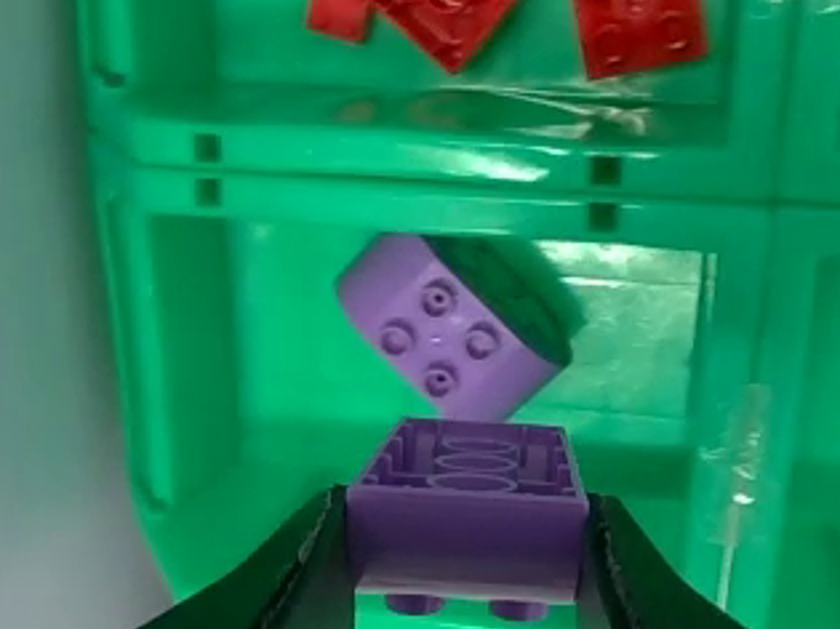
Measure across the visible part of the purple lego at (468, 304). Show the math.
Real size ~ 4.3 cm
Endpoints: (397, 369), (508, 269)
Apparent size = sqrt((508 - 397)**2 + (369 - 269)**2) = 149 px
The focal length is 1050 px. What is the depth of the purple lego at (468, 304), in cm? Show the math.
Depth = focal length * real size / apparent size = 1050 * 4.3 / 149 = 30.3 cm
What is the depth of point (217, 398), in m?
0.327
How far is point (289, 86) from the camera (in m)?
0.291
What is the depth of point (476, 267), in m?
0.287
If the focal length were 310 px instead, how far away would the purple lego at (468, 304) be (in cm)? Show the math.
Depth = focal length * real size / apparent size = 310 * 4.3 / 149 = 8.9 cm
